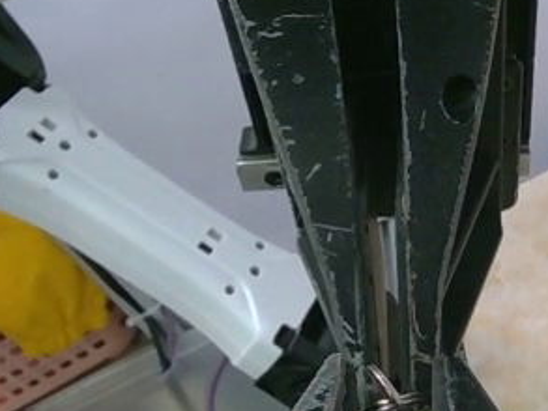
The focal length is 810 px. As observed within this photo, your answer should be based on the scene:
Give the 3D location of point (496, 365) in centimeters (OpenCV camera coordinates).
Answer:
(15.9, 11.4, 55.6)

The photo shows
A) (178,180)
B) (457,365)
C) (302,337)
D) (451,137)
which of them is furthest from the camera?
(178,180)

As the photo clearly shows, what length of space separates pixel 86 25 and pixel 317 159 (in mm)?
586

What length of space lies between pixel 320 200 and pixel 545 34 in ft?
1.941

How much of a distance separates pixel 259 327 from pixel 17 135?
160 millimetres

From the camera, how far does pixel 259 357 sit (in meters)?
0.455

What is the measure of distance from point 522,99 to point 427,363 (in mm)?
62

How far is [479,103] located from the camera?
0.505 feet

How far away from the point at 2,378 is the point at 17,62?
53.4 centimetres

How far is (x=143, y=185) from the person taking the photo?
1.542 ft

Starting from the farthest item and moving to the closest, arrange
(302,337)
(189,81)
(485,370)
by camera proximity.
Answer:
(189,81) → (485,370) → (302,337)

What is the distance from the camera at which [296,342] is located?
444 millimetres

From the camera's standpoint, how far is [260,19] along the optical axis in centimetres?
15.9

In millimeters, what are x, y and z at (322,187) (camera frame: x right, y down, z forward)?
(10, -3, 166)

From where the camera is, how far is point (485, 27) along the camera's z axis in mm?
149

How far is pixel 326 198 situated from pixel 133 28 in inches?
22.75

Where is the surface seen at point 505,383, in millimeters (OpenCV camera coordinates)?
(160, 124, 538)

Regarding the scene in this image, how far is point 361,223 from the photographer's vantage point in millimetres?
170

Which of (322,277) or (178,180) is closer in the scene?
(322,277)

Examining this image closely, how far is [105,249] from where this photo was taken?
467mm

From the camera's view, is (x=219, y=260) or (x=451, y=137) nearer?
(x=451, y=137)

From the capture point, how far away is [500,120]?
6.26 inches
